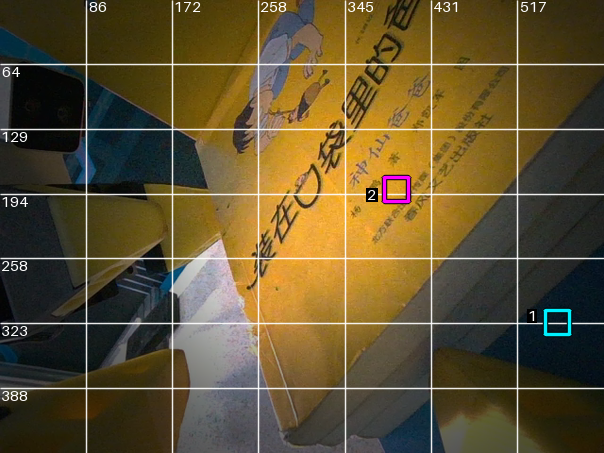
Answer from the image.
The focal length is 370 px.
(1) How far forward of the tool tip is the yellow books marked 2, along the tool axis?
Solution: About 1.5 cm.
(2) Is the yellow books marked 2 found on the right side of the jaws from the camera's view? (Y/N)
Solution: Y.
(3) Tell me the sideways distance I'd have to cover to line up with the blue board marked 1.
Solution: Best guess: 6.1 cm right.
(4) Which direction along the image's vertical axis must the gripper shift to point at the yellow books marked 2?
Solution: Up, toward the yellow books marked 2.
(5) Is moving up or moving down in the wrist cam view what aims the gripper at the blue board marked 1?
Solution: Nudge it up.
